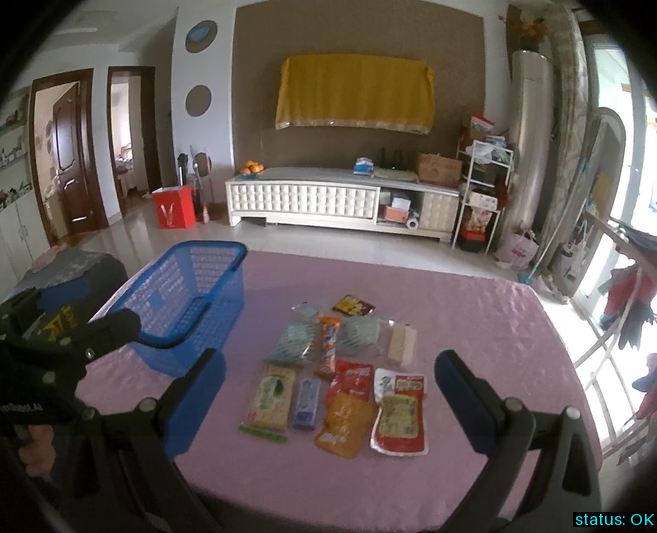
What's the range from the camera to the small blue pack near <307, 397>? 318 mm.
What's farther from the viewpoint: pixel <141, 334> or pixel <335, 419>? Pixel <335, 419>.
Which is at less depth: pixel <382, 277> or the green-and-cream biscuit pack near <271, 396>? The green-and-cream biscuit pack near <271, 396>.
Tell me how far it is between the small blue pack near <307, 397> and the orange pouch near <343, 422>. 62 mm.
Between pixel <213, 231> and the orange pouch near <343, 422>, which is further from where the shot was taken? Pixel <213, 231>.
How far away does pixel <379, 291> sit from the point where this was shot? 543 mm.
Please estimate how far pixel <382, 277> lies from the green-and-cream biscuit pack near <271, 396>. 380 mm.
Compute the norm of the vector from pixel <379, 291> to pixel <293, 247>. 1163 mm.
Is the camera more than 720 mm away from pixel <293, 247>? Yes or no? Yes.
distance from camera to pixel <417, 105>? 1424 mm.
